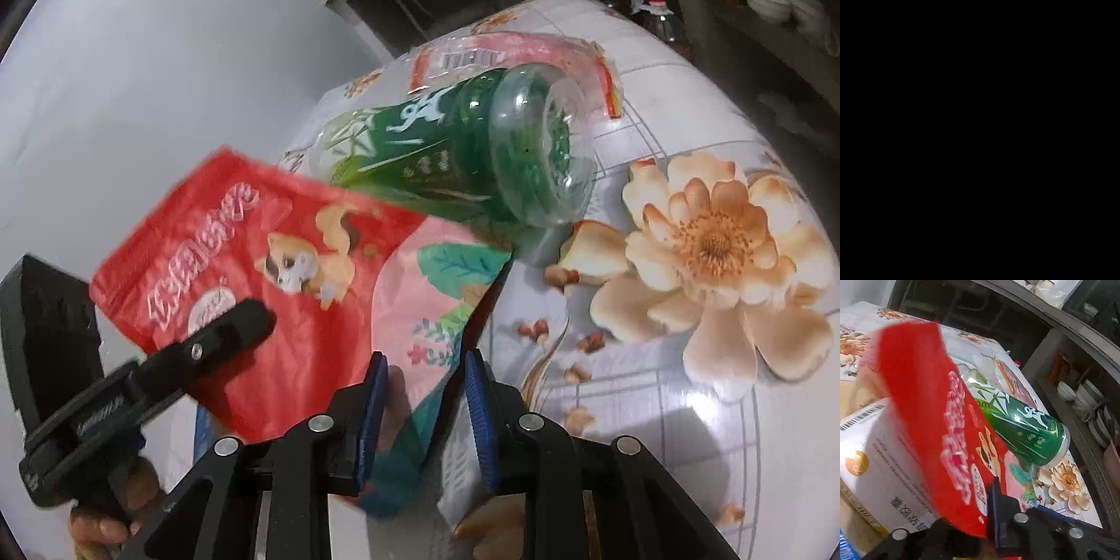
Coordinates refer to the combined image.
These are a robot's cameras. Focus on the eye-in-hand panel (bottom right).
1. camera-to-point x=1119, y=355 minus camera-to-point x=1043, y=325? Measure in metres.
around -0.662m
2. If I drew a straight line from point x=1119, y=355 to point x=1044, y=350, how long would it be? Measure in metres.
around 0.515m
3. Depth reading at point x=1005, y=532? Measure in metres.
around 0.067m
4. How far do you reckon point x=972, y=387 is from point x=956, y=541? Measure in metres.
around 0.152m
